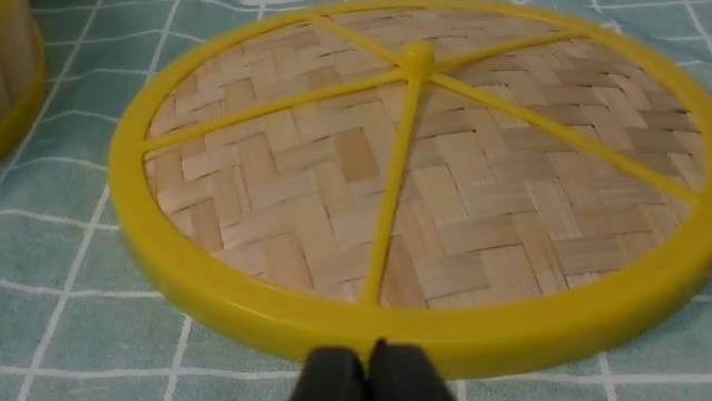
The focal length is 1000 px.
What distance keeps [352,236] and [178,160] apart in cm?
9.0

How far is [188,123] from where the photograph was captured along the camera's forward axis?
420 mm

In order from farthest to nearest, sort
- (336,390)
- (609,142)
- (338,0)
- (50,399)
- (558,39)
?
(338,0) → (558,39) → (609,142) → (50,399) → (336,390)

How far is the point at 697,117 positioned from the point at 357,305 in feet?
0.584

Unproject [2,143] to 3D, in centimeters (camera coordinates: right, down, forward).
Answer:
(-15.4, -2.5, 43.5)

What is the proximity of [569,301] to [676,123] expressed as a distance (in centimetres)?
12.0

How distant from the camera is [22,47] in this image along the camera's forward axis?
0.455 meters

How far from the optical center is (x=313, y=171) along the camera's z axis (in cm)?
37.8

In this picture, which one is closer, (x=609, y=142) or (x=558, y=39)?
(x=609, y=142)

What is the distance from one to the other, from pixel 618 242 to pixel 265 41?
0.679 ft

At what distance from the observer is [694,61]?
489mm

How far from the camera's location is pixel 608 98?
0.419m

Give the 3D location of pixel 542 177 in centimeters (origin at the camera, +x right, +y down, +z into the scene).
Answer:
(6.8, -0.8, 37.1)

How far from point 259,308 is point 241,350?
0.69 inches

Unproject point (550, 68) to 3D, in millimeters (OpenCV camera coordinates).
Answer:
(84, -57, 433)

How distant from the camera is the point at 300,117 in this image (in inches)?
15.91

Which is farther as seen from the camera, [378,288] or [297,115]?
[297,115]

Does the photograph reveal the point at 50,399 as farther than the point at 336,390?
Yes

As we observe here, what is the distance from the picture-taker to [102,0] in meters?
0.571

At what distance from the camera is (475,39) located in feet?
1.496

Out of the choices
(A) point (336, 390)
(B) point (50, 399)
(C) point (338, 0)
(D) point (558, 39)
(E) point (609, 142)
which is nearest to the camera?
(A) point (336, 390)

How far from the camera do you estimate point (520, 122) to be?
393 mm

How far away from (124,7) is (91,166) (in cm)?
16.6
